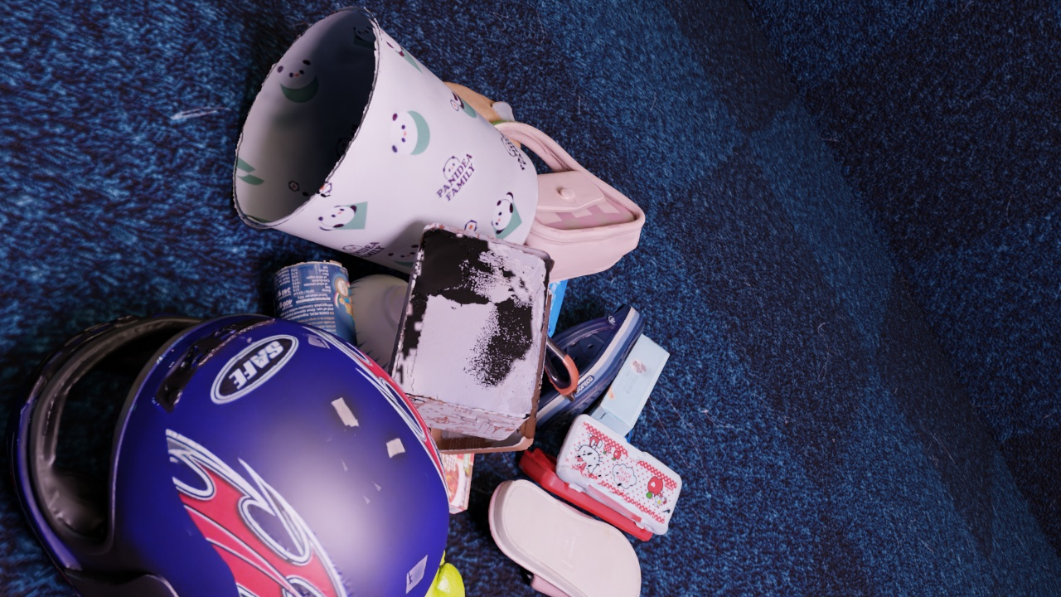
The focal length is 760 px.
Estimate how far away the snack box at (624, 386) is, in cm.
100.3
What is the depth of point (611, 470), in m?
0.879
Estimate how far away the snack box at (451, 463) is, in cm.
82.8
